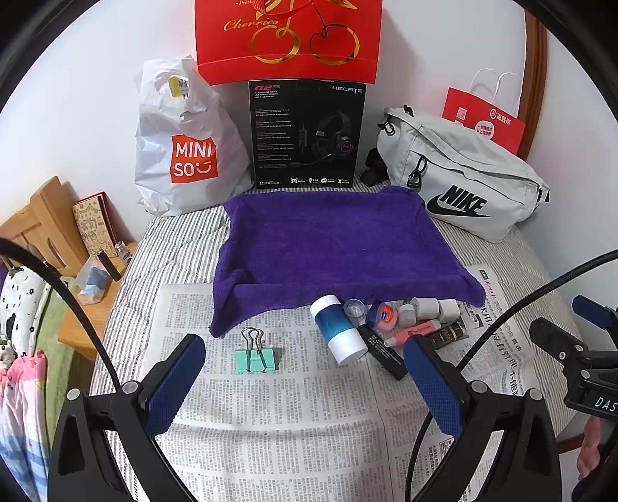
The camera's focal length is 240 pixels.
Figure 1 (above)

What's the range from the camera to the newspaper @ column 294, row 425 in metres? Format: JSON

{"result_m": 0.197}

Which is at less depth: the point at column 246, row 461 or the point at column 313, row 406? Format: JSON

{"result": "point at column 246, row 461"}

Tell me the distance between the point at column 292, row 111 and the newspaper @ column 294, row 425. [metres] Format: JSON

{"result_m": 0.465}

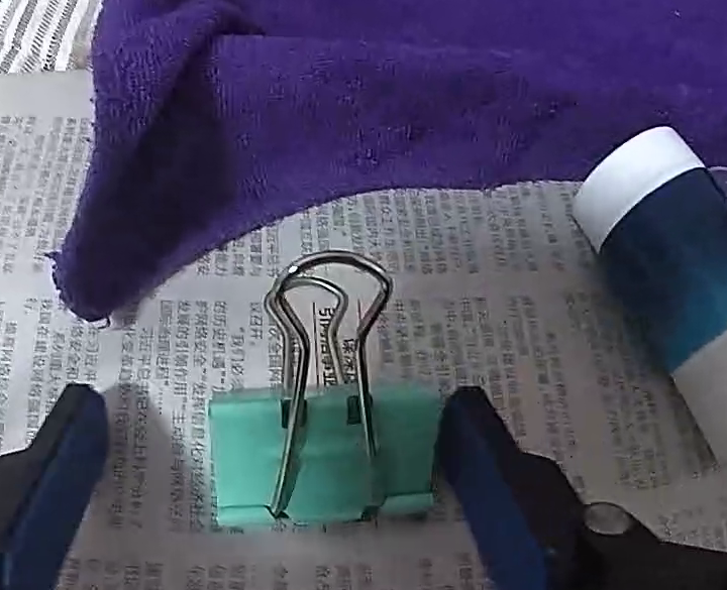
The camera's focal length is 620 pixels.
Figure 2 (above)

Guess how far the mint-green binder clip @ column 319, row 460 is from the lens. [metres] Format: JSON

{"result_m": 0.107}

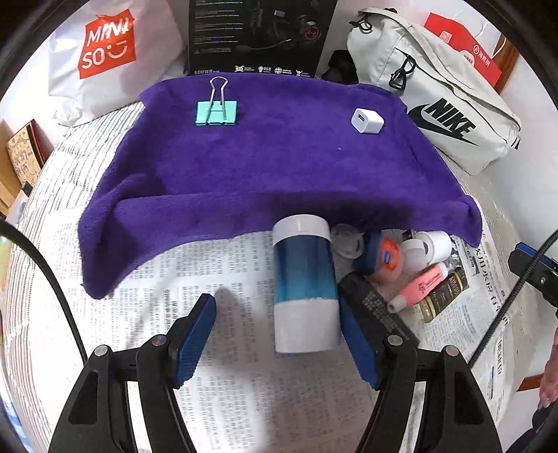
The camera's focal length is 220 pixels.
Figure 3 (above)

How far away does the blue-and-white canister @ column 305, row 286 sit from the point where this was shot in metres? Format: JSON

{"result_m": 0.101}

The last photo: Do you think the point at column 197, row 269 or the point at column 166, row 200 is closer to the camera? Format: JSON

{"result": "point at column 166, row 200"}

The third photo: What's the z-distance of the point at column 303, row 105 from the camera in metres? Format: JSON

{"result_m": 0.232}

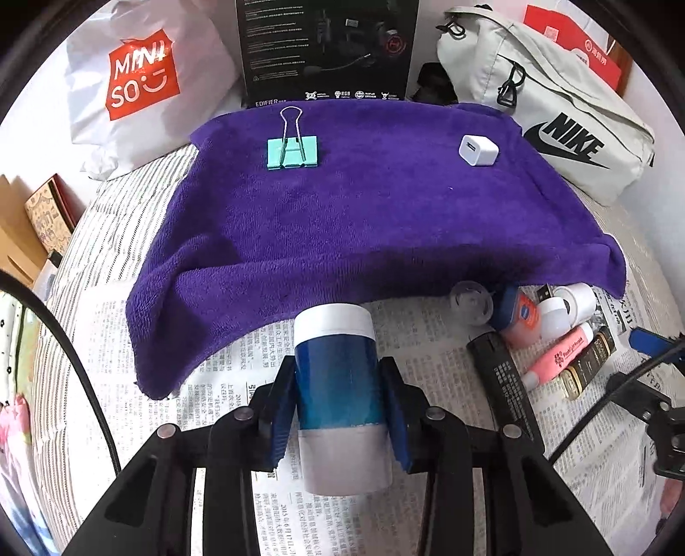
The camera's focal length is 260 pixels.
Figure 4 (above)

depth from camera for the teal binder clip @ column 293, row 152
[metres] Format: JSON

{"result_m": 0.190}

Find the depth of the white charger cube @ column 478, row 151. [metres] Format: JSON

{"result_m": 0.193}

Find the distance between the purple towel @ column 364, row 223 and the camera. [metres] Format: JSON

{"result_m": 0.166}

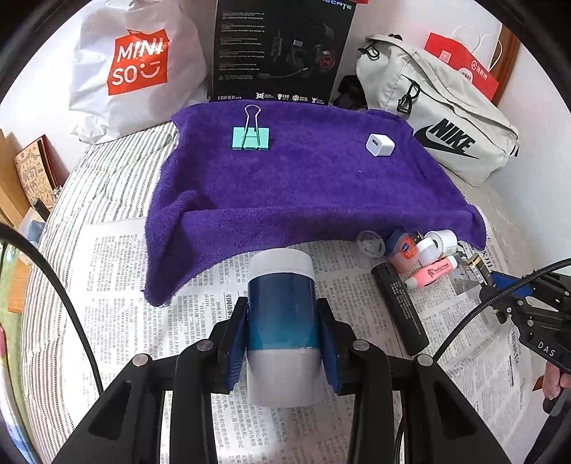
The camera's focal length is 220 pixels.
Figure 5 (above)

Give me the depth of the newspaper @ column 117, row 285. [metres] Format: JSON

{"result_m": 0.134}

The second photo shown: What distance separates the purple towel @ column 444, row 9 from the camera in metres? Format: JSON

{"result_m": 0.193}

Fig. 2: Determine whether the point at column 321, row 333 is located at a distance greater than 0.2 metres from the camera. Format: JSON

{"result": false}

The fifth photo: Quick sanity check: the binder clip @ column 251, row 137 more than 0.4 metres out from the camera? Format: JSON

{"result": false}

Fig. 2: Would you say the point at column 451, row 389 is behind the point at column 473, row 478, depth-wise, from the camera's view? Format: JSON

{"result": true}

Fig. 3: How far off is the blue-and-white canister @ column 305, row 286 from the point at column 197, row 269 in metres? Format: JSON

{"result_m": 0.072}

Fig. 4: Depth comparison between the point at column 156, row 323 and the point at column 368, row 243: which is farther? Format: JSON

{"result": "point at column 368, row 243"}

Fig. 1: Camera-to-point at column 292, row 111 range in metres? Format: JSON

{"result_m": 0.359}

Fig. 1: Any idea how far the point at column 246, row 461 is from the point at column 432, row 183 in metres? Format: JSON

{"result_m": 0.498}

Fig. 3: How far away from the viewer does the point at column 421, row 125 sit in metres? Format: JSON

{"result_m": 0.248}

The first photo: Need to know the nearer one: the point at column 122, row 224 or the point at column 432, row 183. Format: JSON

{"result": "point at column 432, row 183"}

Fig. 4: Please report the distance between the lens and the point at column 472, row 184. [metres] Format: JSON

{"result_m": 0.194}

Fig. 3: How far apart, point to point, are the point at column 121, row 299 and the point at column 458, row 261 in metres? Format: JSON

{"result_m": 0.307}

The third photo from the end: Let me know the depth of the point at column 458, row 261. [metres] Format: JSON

{"result_m": 0.167}

